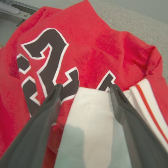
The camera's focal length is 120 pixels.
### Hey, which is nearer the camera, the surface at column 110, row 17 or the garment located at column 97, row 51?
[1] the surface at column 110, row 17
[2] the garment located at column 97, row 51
2

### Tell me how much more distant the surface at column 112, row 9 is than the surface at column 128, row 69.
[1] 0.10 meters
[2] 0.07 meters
1

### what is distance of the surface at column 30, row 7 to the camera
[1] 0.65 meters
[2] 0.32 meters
1

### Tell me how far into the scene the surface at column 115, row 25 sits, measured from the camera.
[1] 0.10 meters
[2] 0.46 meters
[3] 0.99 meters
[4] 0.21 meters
4

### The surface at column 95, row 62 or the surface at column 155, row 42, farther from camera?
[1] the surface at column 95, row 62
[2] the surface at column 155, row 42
2

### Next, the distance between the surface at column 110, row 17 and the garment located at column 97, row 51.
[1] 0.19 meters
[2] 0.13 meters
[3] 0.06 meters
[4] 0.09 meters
2

